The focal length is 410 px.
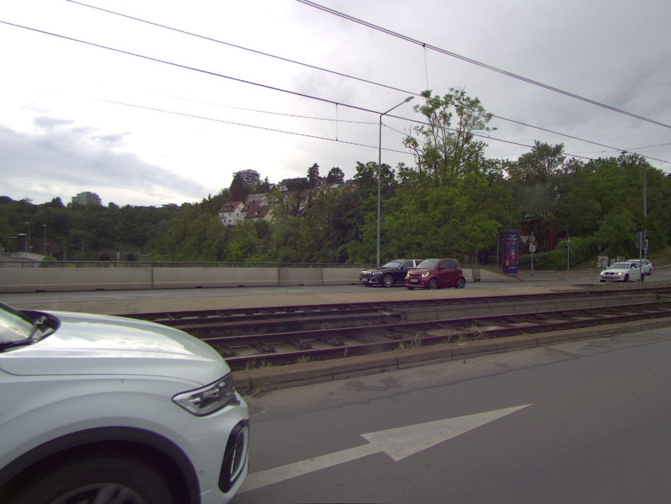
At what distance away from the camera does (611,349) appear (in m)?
6.48

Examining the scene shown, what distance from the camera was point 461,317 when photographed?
9812 millimetres

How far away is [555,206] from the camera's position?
57.8 metres

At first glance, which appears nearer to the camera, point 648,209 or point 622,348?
point 622,348

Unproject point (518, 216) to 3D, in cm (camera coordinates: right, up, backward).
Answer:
(2849, 529, -6362)

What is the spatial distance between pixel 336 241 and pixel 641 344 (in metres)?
38.6

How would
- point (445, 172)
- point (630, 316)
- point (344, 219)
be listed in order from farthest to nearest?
point (344, 219)
point (445, 172)
point (630, 316)

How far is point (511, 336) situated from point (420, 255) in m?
24.4

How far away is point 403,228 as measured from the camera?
33092 mm

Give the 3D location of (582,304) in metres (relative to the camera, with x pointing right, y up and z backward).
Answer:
(7.43, -1.52, -12.25)

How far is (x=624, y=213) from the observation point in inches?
2125

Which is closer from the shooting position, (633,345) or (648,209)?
(633,345)

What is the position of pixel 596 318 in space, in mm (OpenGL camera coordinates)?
(6348, -1549, -9888)

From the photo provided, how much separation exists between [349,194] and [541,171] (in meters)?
32.3

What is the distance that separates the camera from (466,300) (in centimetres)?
1319

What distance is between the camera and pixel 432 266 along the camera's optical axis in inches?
788

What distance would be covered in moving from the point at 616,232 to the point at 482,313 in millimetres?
50405

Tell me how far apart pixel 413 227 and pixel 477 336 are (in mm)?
27175

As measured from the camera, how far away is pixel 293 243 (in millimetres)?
64333

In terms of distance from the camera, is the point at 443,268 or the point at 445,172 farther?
the point at 445,172

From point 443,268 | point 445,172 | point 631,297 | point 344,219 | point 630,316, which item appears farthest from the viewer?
point 344,219

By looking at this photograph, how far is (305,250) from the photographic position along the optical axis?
54.6 meters

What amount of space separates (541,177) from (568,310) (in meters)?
58.1
